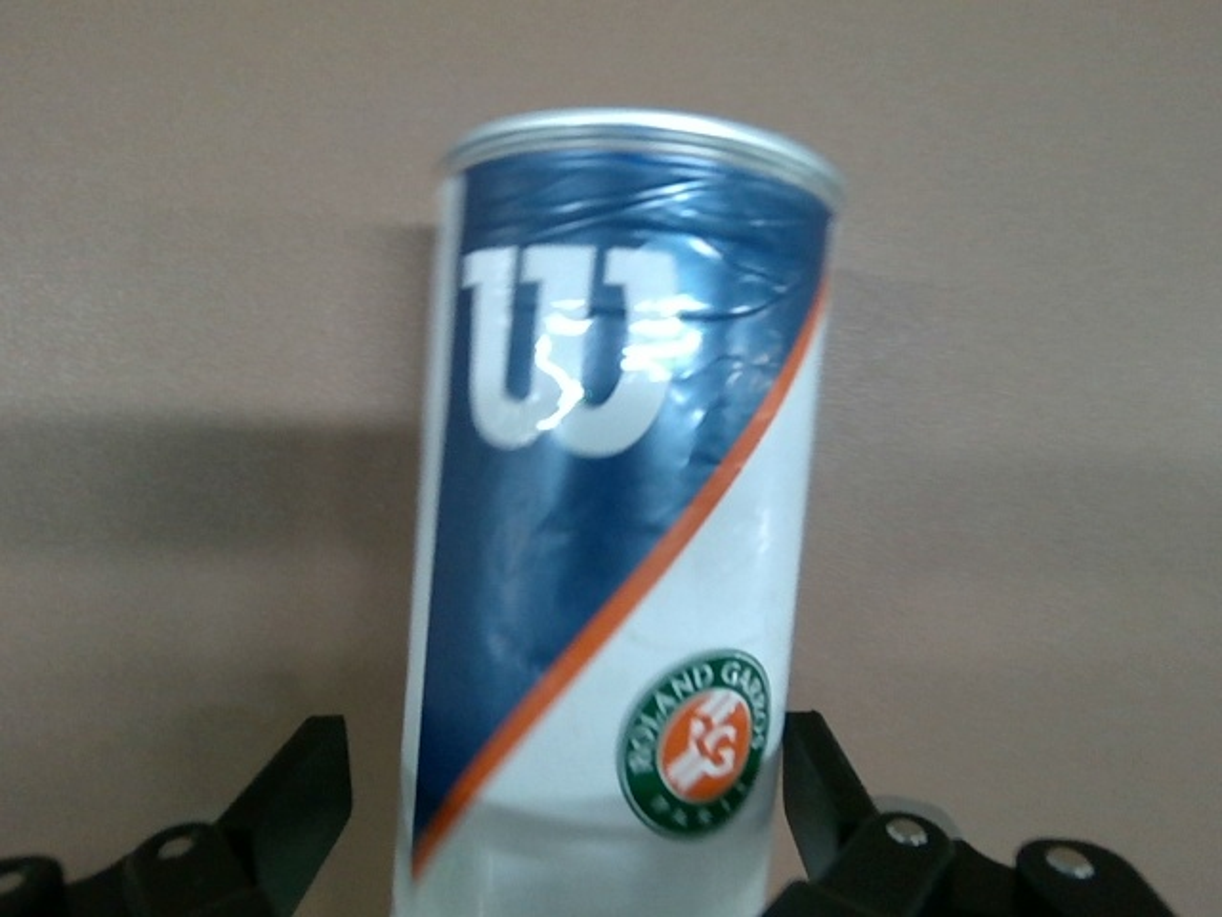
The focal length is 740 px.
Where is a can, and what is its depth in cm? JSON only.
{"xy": [625, 344], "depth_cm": 10.8}
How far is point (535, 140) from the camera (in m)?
0.11
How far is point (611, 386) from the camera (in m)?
0.11
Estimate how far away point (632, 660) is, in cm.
11.1
